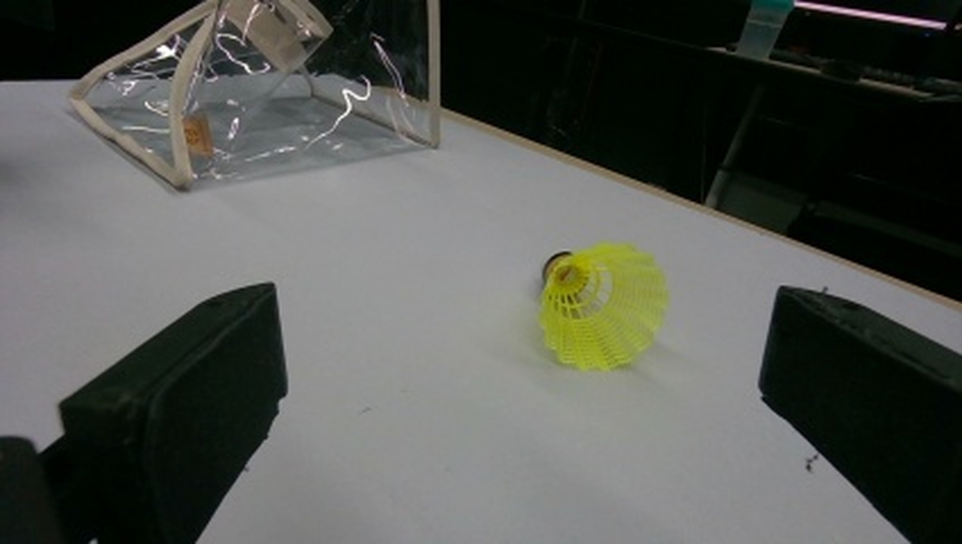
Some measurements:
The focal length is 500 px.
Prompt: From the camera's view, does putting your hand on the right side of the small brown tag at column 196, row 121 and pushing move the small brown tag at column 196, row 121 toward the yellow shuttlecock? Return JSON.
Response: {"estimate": "no"}

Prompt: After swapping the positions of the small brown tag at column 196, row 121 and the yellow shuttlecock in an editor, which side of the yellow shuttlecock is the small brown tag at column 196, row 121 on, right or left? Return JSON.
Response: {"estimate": "right"}

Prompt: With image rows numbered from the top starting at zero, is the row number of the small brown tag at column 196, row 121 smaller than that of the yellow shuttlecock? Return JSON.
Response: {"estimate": "yes"}

